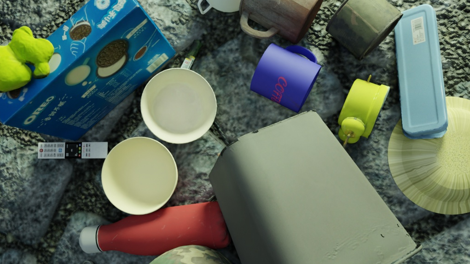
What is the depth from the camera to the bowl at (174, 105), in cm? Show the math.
Opposite edges: (140, 105), (217, 105)
Real span across the line of sight ≈ 12.2 cm
Span in the image = 217 - 140 = 77 px
Focal length ≈ 420 px
Distance from the camera = focal length · real span / span in the image = 420 · 12.2 / 77 = 66.5 cm
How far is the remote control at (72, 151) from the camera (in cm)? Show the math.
Opposite edges: (38, 150), (107, 150)
Real span across the line of sight ≈ 11.9 cm
Span in the image = 107 - 38 = 69 px
Distance from the camera = focal length · real span / span in the image = 420 · 11.9 / 69 = 72.4 cm
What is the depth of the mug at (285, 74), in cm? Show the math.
Opposite edges: (300, 46), (273, 101)
Real span across the line of sight ≈ 9.7 cm
Span in the image = √((300 - 273)² + (101 - 46)²) = 61 px
Distance from the camera = focal length · real span / span in the image = 420 · 9.7 / 61 = 66.8 cm
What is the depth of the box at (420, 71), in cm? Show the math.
Opposite edges: (414, 7), (426, 138)
Real span across the line of sight ≈ 20.2 cm
Span in the image = √((426 - 414)² + (138 - 7)²) = 132 px
Distance from the camera = focal length · real span / span in the image = 420 · 20.2 / 132 = 64.3 cm
